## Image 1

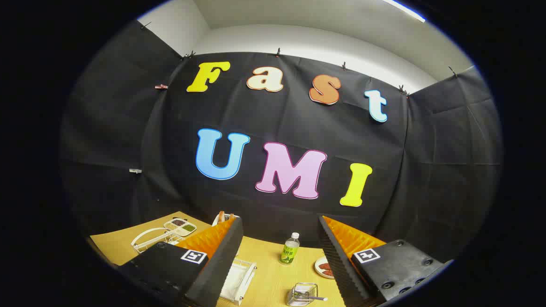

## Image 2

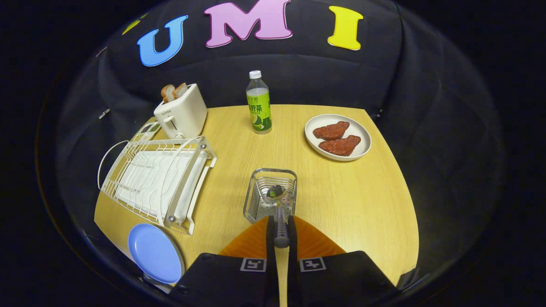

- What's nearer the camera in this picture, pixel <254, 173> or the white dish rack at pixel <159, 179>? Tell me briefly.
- Pixel <254, 173> sits closer.
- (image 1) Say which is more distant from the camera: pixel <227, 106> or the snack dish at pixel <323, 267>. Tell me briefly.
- Pixel <227, 106>.
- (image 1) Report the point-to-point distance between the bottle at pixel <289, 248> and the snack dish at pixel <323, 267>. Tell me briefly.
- Around 22.2 centimeters.
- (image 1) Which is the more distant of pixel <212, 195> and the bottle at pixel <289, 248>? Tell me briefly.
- I'd go with pixel <212, 195>.
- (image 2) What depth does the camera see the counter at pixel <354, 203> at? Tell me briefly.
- Looks like 29.7 centimeters.
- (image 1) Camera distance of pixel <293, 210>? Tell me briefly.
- Approximately 80.1 centimeters.
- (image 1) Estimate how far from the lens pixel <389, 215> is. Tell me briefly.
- About 72.8 centimeters from the camera.
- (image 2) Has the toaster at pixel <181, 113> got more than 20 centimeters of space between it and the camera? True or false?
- true
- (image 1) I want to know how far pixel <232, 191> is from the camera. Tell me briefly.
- Roughly 82.7 centimeters from the viewpoint.
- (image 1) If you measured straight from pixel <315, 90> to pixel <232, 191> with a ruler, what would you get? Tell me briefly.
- It comes to 84.9 centimeters.
